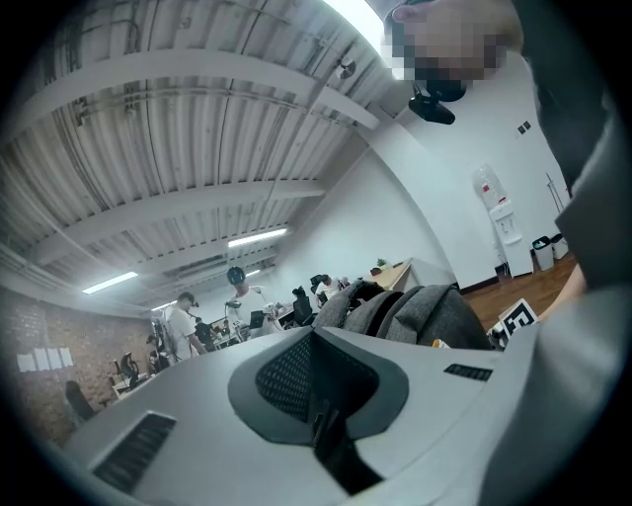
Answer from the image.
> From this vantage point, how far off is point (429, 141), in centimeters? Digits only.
142.6
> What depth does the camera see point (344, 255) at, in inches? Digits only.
126.4
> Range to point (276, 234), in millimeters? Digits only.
3036
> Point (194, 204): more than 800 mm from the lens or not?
yes
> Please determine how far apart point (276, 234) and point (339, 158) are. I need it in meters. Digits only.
1.947
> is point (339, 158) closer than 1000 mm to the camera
no
